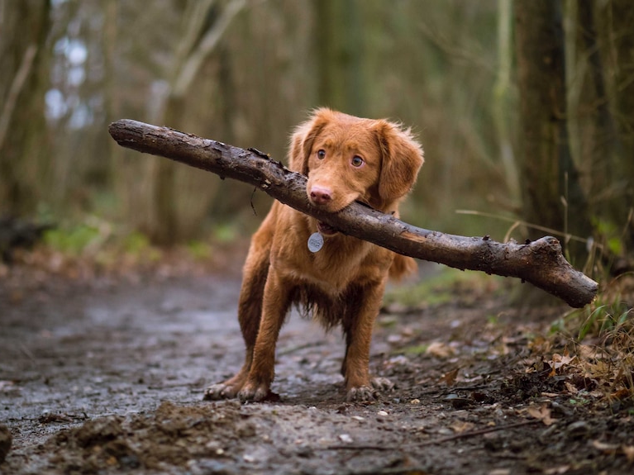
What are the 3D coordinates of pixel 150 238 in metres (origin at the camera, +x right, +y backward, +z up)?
(-3.82, -16.18, -0.02)

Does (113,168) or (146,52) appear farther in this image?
(146,52)

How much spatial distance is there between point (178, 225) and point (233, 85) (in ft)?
21.9

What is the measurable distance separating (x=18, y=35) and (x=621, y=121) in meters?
9.63

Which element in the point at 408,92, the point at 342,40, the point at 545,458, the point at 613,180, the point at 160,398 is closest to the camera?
the point at 545,458

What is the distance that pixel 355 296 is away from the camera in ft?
16.7

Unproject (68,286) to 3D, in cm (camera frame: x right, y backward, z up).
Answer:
(-391, -1108, -77)

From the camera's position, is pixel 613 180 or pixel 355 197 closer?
pixel 355 197

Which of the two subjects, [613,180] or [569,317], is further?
[613,180]

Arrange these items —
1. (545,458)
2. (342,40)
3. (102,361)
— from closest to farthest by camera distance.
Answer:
(545,458) → (102,361) → (342,40)

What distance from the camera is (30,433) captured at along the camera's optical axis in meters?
4.06

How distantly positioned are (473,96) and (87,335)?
12966 mm

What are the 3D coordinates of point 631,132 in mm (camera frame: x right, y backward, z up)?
(2954, -6499, 985)

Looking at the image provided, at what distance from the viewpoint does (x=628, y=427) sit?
323 centimetres

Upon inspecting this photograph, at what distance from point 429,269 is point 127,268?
22.6ft

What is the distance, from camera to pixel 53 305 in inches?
378

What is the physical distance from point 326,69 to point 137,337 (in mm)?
9322

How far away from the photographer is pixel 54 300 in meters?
9.91

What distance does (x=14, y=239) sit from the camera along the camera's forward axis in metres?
11.5

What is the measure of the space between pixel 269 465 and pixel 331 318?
2.15m

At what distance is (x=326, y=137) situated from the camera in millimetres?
4636

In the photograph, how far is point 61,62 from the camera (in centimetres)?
1707

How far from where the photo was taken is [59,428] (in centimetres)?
415
